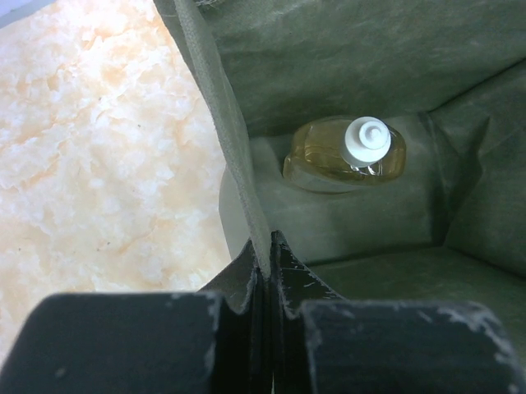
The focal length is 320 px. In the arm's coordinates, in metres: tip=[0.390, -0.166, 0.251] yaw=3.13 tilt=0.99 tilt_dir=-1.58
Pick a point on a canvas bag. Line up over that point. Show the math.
Canvas bag: pixel (431, 67)
Spot straight below the gripper: (272, 236)
Offset right in the image: about 0.123 m
Offset up in the image: about 0.128 m
Image right, in the arm's axes = (cos(yaw), sin(yaw)) = (cos(3.13), sin(3.13)) = (-1.000, 0.012)
Image up, in the arm's axes = (-sin(yaw), cos(yaw)) = (-0.012, -1.000)
Move = offset right * image right + offset up * image up = 0.123 * (-1.000, 0.012) + 0.128 * (-0.012, -1.000) = (-0.125, -0.127) m
New position = tip + move = (0.390, -0.166) + (-0.125, -0.127) = (0.265, -0.293) m
Distance to move = sqrt((-0.125)^2 + (-0.127)^2) = 0.178 m
Lined up to begin with (within 0.02 m)? 0.178 >= 0.02, so no
